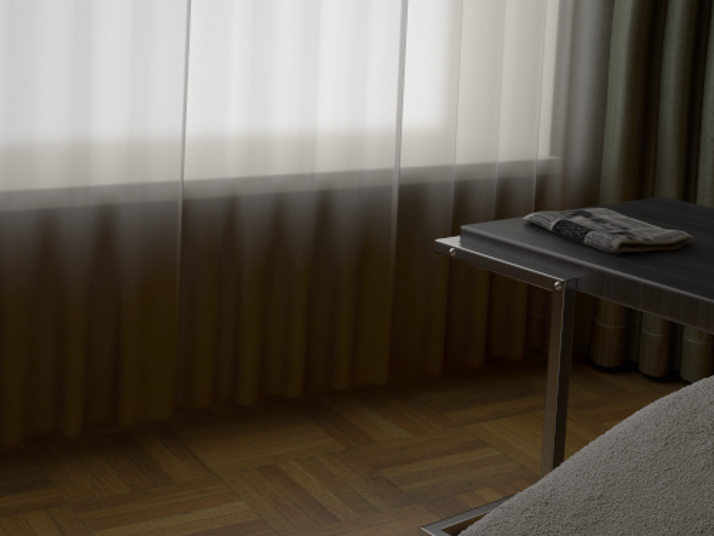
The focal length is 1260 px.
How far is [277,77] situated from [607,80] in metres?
0.82

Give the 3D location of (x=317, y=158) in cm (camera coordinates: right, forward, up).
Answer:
(-8, 250, 22)

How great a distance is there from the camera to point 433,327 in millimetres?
2709

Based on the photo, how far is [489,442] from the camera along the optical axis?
8.15 ft

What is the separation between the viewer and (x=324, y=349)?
2.63m

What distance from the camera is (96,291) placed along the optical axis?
7.75 feet

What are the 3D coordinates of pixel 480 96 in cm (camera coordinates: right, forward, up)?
(26, 265, 36)

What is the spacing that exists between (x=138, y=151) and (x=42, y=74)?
0.70 ft

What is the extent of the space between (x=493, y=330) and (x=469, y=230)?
3.06 feet

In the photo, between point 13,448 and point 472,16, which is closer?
point 13,448

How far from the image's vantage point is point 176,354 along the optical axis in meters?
2.44

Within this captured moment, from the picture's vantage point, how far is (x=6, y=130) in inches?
86.1

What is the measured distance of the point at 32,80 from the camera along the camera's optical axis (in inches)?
85.9

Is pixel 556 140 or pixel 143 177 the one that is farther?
pixel 556 140

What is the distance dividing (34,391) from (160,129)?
1.69 ft

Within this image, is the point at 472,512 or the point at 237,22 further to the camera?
the point at 237,22

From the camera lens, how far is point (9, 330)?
227 centimetres

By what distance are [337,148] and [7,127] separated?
2.13ft

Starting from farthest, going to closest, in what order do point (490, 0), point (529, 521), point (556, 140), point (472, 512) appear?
point (556, 140)
point (490, 0)
point (472, 512)
point (529, 521)

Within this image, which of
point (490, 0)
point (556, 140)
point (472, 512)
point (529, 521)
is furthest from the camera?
point (556, 140)

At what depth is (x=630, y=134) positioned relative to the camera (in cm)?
274

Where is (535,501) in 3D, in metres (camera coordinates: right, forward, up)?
(0.17, 1.23, -0.22)

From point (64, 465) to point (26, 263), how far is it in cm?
37
